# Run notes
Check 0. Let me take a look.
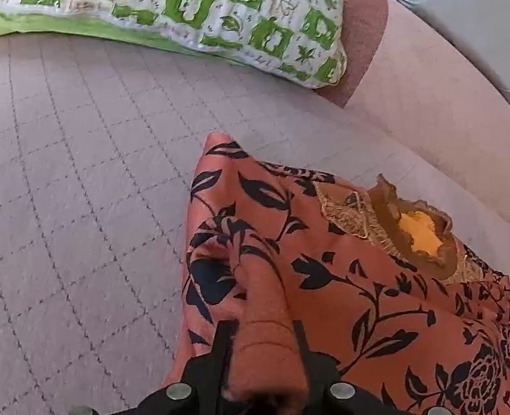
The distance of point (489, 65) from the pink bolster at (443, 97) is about 219 mm.
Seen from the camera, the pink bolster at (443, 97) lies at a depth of 485 mm.
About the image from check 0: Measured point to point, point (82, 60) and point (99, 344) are 267 mm apart.
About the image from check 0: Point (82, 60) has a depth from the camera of 261 mm.
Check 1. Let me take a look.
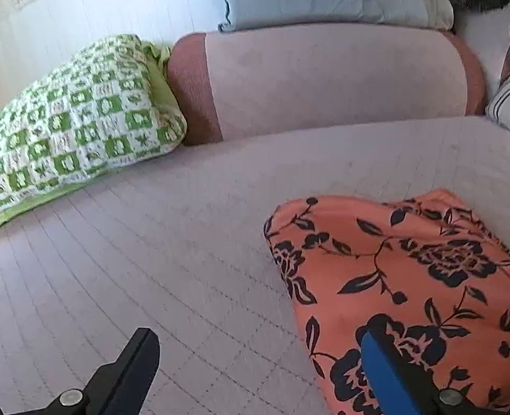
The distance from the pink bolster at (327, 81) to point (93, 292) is 582 mm.
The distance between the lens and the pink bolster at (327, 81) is 633 mm.
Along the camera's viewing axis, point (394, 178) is 453 mm out.
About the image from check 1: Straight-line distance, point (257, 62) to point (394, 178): 372 mm.
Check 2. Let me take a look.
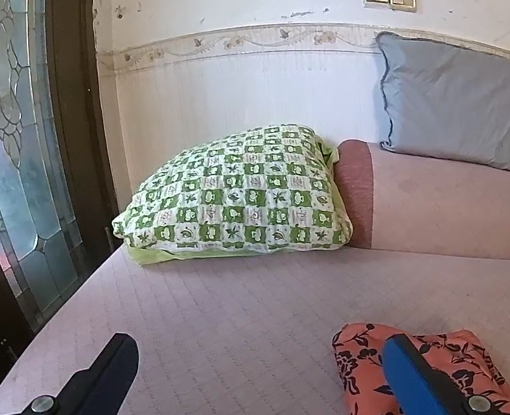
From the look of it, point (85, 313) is 539 mm from the camera.
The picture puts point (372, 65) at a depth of 899 mm.
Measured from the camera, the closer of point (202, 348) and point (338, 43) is point (202, 348).
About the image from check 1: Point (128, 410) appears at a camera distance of 72 mm.
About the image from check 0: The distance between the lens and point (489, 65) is 524 mm.
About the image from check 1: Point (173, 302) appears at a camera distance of 312 mm.
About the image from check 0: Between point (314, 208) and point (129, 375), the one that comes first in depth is point (129, 375).
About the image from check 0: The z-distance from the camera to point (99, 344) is 130 mm.
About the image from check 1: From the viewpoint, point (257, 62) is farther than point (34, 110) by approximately 144 mm.
